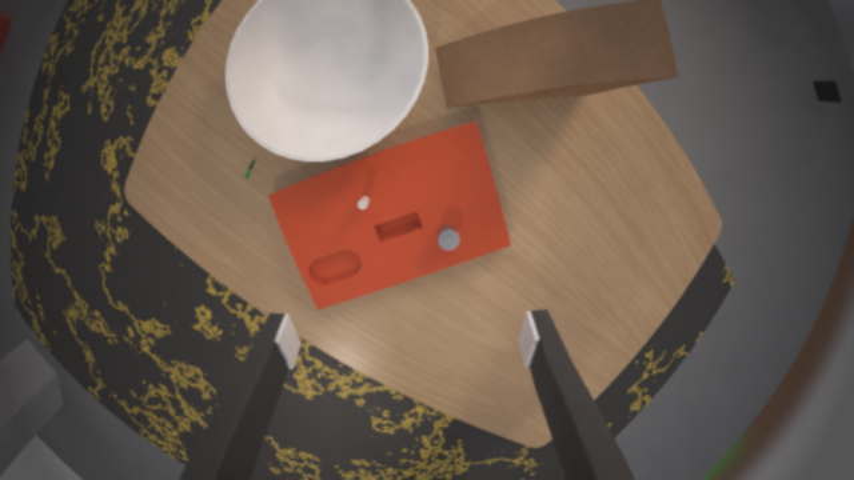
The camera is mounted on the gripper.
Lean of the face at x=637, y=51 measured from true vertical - 47 degrees
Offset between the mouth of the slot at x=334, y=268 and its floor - 0.006 m
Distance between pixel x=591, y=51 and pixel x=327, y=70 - 0.197 m
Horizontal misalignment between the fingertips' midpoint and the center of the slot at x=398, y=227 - 0.016 m
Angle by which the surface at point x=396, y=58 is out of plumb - 47 degrees
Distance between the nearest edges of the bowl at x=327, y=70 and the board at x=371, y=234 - 0.017 m
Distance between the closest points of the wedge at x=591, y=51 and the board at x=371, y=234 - 0.015 m
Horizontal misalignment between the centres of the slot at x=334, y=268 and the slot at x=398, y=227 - 0.063 m
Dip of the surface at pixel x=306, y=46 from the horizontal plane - 2 degrees
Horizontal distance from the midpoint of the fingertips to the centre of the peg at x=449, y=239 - 0.038 m
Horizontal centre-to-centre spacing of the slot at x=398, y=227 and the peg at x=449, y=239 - 0.039 m
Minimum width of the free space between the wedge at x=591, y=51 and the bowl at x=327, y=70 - 0.032 m
